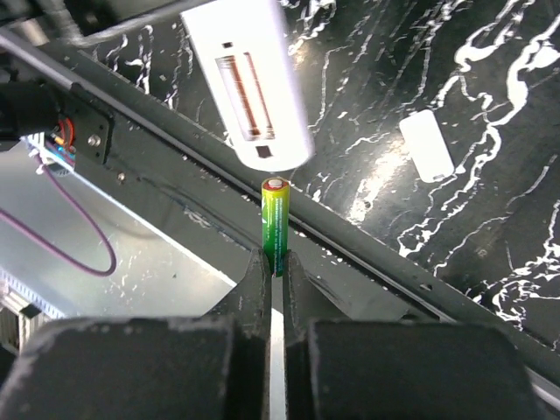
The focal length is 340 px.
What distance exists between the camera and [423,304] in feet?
1.21

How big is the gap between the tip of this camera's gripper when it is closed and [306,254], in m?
0.25

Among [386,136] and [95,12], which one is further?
[386,136]

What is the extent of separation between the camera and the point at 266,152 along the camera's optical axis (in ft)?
0.61

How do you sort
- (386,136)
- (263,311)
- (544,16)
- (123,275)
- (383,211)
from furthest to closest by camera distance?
1. (123,275)
2. (383,211)
3. (386,136)
4. (544,16)
5. (263,311)

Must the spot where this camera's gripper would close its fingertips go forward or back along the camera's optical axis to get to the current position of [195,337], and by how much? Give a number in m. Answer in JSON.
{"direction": "back", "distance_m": 0.116}

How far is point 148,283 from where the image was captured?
0.52m

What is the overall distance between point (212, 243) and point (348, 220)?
0.18 m

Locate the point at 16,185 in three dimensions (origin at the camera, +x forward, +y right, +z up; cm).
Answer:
(54.8, -43.3, 4.6)

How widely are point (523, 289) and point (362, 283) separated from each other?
15.1 centimetres

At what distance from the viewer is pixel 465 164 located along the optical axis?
0.965ft

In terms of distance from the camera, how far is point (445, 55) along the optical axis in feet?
0.88

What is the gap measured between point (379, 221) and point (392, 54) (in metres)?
0.15

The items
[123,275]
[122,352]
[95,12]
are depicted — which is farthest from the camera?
[123,275]

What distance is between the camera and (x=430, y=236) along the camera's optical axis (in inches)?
13.04

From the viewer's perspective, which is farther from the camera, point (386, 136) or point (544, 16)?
point (386, 136)

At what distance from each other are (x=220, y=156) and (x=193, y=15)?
0.817ft

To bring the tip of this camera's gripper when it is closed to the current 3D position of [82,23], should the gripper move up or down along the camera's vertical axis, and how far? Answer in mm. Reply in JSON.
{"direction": "up", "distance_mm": 99}

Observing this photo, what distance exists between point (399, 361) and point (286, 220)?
0.10m

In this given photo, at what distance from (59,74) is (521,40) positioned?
1.602 ft

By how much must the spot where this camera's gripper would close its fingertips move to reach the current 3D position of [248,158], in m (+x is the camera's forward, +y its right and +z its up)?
(0.042, -0.017, 0.050)

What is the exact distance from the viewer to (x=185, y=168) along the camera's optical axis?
0.41 m

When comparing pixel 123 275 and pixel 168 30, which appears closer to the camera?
pixel 168 30

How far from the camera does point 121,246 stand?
1.670 feet

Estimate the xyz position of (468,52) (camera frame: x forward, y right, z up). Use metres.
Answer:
(0.262, 0.143, 0.124)

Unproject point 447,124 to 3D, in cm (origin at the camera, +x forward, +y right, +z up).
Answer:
(28.7, 13.8, 7.5)

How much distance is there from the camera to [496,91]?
0.868 feet
